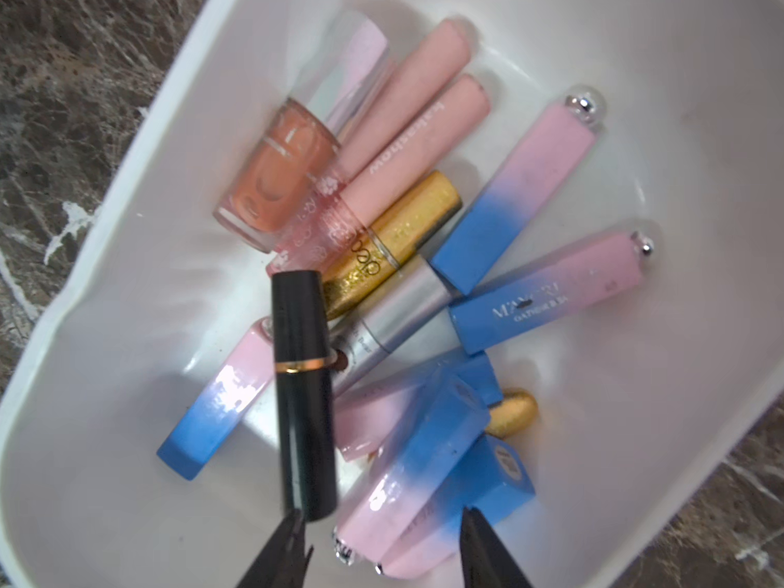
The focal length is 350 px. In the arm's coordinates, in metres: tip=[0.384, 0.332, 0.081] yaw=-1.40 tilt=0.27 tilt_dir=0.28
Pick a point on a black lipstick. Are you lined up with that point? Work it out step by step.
Black lipstick: pixel (306, 407)
Going straight down, the gripper lands at: (386, 410)
Gap right in the image ≈ -0.026 m
Gap up in the image ≈ 0.012 m
Image right, in the arm's axes = (cos(yaw), sin(yaw)) = (cos(-1.40), sin(-1.40)) = (0.170, -0.985)
Image up, in the arm's axes = (-sin(yaw), cos(yaw)) = (0.985, 0.170)
Move = gap right × image right + gap up × image up = -0.026 × (0.170, -0.985) + 0.012 × (0.985, 0.170) = (0.007, 0.028) m
Goal = tip + move = (0.384, 0.332) + (0.007, 0.028) = (0.391, 0.360) m
Length of the move = √(0.007² + 0.028²) = 0.029 m
Lined up (within 0.02 m)? 0.029 ≥ 0.02, so no
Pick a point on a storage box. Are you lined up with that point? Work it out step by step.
Storage box: pixel (695, 148)
Going straight down, the gripper lands at: (386, 410)
Gap right in the image ≈ 0.102 m
Gap up in the image ≈ 0.091 m
Image right, in the arm's axes = (cos(yaw), sin(yaw)) = (cos(-1.40), sin(-1.40)) = (0.170, -0.985)
Image up, in the arm's axes = (-sin(yaw), cos(yaw)) = (0.985, 0.170)
Move = gap right × image right + gap up × image up = 0.102 × (0.170, -0.985) + 0.091 × (0.985, 0.170) = (0.107, -0.085) m
Goal = tip + move = (0.384, 0.332) + (0.107, -0.085) = (0.491, 0.247) m
Length of the move = √(0.107² + (-0.085)²) = 0.137 m
Lined up (within 0.02 m)? 0.137 ≥ 0.02, so no
